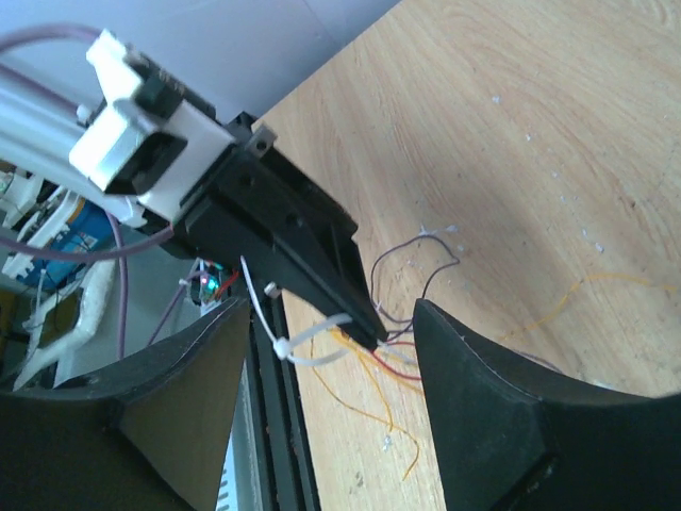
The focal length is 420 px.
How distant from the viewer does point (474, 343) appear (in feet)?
0.334

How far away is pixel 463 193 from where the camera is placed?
16.16 inches

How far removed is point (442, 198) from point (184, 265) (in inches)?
16.32

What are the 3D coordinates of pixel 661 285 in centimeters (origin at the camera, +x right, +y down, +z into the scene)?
(22.0, 1.9, 28.6)

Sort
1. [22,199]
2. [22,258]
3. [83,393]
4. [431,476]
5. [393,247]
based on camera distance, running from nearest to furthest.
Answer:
[83,393]
[431,476]
[393,247]
[22,258]
[22,199]

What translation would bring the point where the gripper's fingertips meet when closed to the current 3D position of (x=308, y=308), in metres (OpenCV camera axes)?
(-0.033, 0.038, 0.318)

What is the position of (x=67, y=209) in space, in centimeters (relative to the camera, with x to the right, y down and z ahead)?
(-52.2, -9.2, 78.4)

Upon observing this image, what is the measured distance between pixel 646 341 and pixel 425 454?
0.585 ft

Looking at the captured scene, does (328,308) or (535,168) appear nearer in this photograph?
(328,308)

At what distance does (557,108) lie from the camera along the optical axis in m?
0.390

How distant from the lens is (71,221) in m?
0.783

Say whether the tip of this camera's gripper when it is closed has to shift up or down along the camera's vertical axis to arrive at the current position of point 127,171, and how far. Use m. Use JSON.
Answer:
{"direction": "up", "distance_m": 0.058}

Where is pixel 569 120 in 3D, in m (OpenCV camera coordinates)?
(0.206, -0.125, 0.377)

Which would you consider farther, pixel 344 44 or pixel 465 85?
pixel 344 44

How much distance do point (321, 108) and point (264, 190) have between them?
0.436 meters

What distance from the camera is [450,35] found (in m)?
0.517

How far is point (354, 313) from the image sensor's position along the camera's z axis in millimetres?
224

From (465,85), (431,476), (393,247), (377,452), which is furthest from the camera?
(465,85)

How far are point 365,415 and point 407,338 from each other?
7.8cm

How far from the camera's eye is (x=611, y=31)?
1.279ft

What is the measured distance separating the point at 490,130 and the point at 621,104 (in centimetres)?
11.3

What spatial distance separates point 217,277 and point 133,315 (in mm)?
218

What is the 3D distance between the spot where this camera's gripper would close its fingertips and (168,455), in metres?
0.077

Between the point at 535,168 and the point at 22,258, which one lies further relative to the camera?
the point at 22,258

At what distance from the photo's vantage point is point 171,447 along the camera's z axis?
0.080 m

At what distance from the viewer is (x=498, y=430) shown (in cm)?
7.4

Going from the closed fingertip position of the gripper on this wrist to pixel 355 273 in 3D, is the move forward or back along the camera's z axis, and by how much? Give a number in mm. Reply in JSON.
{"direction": "forward", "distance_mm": 112}
